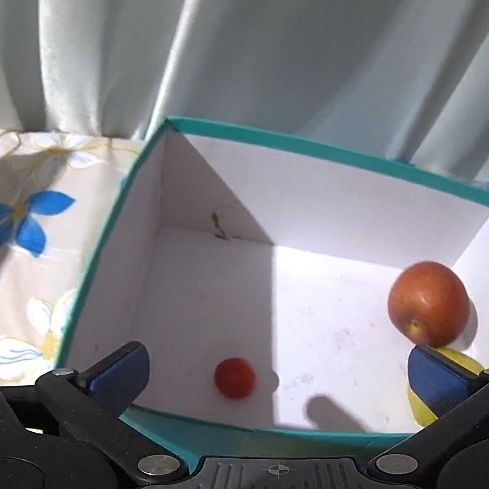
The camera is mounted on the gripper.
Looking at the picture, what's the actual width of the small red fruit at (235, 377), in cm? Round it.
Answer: ~3 cm
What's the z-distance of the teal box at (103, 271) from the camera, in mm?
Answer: ~188 mm
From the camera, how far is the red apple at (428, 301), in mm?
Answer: ~275 mm
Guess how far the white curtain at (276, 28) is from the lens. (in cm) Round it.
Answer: ~36 cm
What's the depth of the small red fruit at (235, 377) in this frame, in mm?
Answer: ~255 mm
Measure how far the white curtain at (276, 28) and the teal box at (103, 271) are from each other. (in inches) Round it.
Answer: ~12 in
